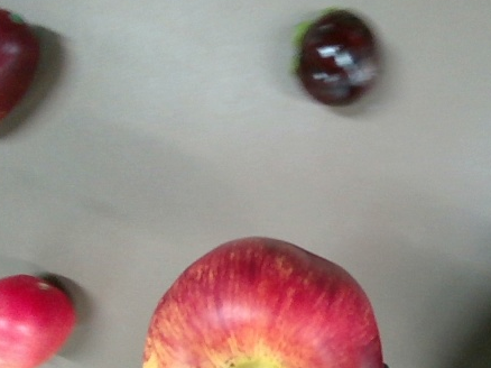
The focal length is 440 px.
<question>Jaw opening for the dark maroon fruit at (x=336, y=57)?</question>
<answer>That'd be about 0.056 m.</answer>
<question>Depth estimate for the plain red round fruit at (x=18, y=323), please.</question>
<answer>Roughly 0.333 m from the viewpoint.</answer>
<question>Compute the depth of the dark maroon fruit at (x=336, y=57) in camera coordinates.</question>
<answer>Approximately 0.274 m.</answer>
